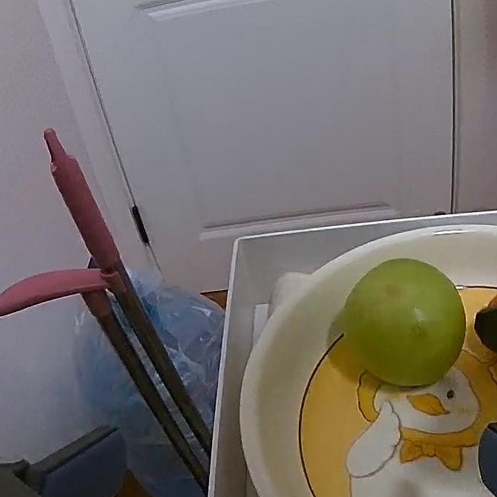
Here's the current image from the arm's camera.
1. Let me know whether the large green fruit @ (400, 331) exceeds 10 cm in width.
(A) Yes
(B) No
B
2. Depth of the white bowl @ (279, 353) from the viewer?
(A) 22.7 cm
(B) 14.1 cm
A
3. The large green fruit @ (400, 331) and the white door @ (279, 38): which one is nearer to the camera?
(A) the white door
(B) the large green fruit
B
